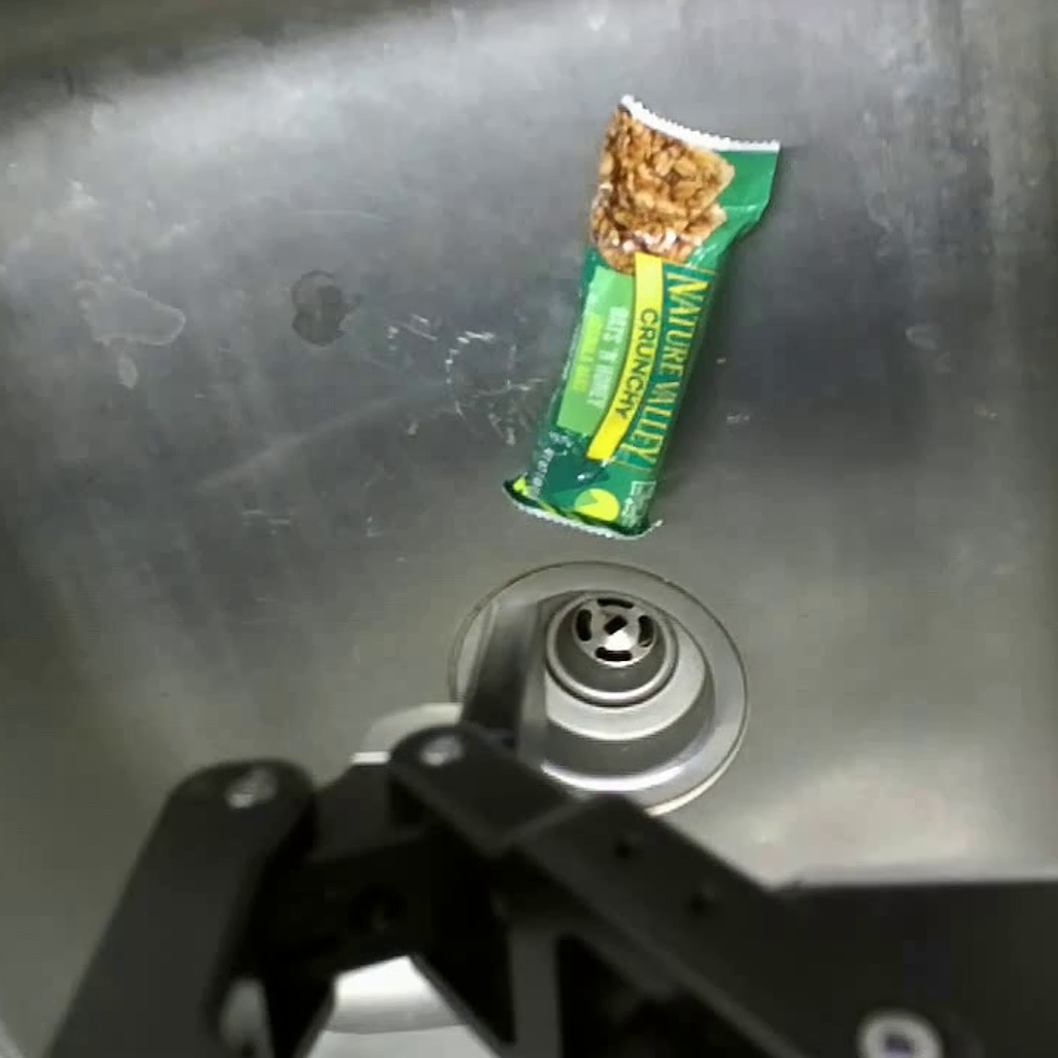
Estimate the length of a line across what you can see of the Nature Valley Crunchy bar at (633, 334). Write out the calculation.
Physical size ≈ 12.7 cm
Edge pixels: (575, 524), (697, 132)
Size in the image = √((697 - 575)² + (524 - 132)²) = 411 px
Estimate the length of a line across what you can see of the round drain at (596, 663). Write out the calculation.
Physical size ≈ 11.4 cm
Edge pixels: (508, 586), (719, 772)
Size in the image = √((719 - 508)² + (772 - 586)²) = 281 px
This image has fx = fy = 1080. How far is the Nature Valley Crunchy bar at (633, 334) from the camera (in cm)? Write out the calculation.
Distance from the camera = focal length × physical size / size in the image = 1080 × 12.7 / 411 = 33.4 cm
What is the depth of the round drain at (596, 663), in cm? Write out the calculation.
Distance from the camera = focal length × physical size / size in the image = 1080 × 11.4 / 281 = 43.8 cm
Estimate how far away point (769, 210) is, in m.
0.329
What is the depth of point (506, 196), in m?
0.334
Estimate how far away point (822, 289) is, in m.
0.337
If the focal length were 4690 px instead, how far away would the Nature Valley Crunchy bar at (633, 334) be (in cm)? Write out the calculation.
Distance from the camera = focal length × physical size / size in the image = 4690 × 12.7 / 411 = 144.9 cm
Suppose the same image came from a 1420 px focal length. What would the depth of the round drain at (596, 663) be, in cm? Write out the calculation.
Distance from the camera = focal length × physical size / size in the image = 1420 × 11.4 / 281 = 57.6 cm
